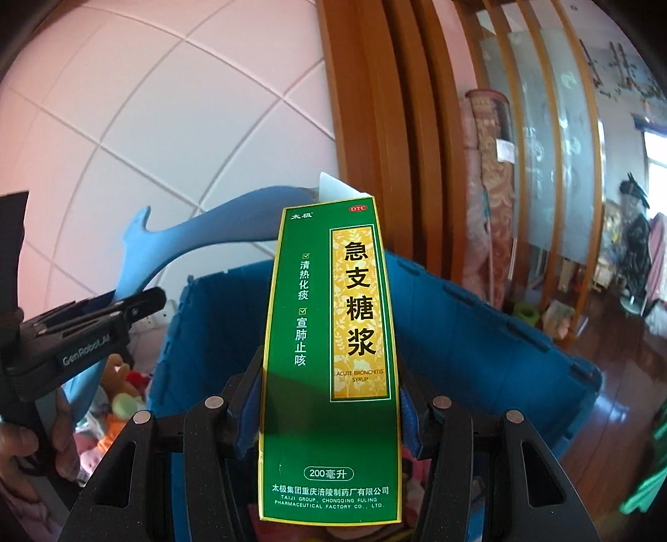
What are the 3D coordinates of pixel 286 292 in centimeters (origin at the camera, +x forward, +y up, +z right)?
(12.1, -0.4, -2.0)

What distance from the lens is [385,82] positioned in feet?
1.90

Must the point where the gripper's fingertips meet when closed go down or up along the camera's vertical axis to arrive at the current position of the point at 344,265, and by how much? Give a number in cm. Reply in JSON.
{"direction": "up", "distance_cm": 4.5}

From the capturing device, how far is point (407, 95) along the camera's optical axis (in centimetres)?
63.5

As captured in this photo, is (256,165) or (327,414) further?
(256,165)

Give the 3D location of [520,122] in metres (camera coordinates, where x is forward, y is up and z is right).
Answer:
(0.770, 0.765, 0.907)

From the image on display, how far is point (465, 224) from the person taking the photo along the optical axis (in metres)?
0.87

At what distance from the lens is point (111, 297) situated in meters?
0.15

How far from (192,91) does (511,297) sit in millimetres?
1613

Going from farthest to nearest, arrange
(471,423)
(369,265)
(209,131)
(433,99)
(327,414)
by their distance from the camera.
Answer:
(433,99) → (209,131) → (369,265) → (327,414) → (471,423)

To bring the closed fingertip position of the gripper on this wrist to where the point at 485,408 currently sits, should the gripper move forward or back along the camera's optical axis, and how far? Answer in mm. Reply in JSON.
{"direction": "forward", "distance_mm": 142}

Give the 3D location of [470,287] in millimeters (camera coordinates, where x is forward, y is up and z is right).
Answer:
(999, -12, 617)

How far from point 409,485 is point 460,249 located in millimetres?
890

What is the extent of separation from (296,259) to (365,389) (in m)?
0.07

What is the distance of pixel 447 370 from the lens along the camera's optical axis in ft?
1.13

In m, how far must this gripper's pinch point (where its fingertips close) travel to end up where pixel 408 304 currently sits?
0.33

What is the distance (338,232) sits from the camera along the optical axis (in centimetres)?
13.3

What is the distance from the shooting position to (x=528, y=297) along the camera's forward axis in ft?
3.62

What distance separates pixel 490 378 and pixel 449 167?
763mm

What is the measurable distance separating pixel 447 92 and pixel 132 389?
1290mm

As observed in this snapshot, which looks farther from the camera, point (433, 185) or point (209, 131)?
point (433, 185)

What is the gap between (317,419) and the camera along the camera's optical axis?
8.7 centimetres

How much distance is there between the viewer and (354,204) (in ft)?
0.46

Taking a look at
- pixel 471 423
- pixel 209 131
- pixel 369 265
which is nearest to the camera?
pixel 471 423

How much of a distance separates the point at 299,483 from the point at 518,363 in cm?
27.1

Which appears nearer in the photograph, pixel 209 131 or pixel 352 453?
pixel 352 453

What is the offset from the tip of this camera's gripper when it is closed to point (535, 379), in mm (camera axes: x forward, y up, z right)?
(69, -66, 224)
